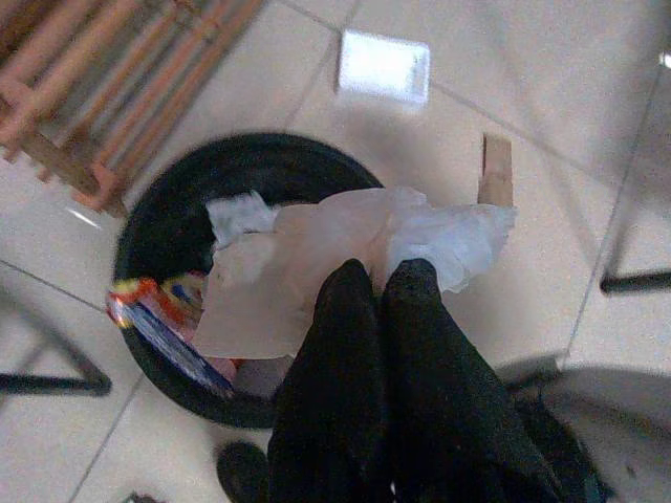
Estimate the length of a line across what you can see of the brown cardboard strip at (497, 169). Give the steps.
Actual size ≈ 5.6 cm
Edge pixels: (481, 168), (512, 170)
Size in pixels = √((512 − 481)² + (170 − 168)²) = 31 px
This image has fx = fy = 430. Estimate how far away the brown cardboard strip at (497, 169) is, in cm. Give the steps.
Depth = focal length × actual size / size in pixels = 430 × 5.6 / 31 = 77.7 cm
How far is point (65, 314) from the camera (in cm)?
55.4
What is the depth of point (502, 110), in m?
0.757
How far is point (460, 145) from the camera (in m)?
0.728
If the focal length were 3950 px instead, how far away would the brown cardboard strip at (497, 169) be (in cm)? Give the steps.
Depth = focal length × actual size / size in pixels = 3950 × 5.6 / 31 = 713.5 cm
